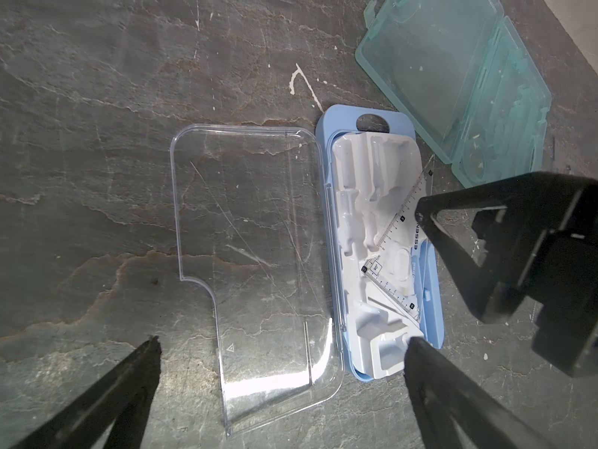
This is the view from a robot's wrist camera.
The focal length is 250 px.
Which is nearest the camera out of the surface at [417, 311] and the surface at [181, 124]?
Pretty sure it's the surface at [181, 124].

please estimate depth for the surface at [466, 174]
Close to 29.8cm.

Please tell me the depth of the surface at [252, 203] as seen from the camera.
That's 17.2cm.

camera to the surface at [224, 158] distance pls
Around 16.5cm.

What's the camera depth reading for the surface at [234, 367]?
Close to 16.2cm.

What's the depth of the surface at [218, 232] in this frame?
Approximately 16.1cm.

